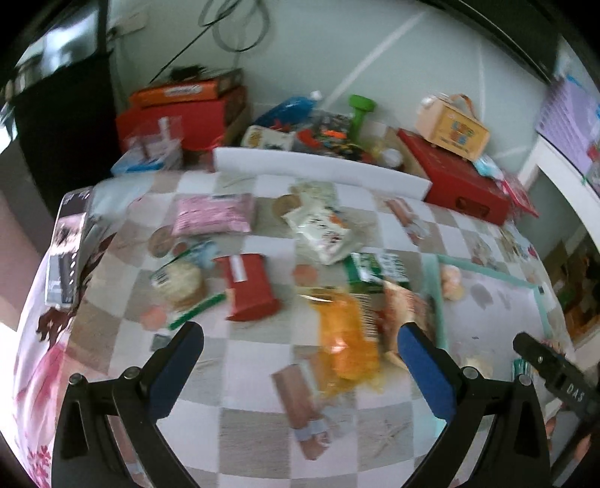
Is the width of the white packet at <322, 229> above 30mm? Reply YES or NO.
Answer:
YES
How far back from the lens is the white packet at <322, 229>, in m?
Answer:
0.281m, roughly.
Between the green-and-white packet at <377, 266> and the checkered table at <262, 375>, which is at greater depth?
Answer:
I'd go with the green-and-white packet.
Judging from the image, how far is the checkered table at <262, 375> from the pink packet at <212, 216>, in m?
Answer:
Estimated: 0.182m.
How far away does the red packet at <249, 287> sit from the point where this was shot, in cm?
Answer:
Roughly 21.5cm from the viewpoint.
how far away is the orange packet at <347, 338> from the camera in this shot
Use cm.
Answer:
17.7cm.
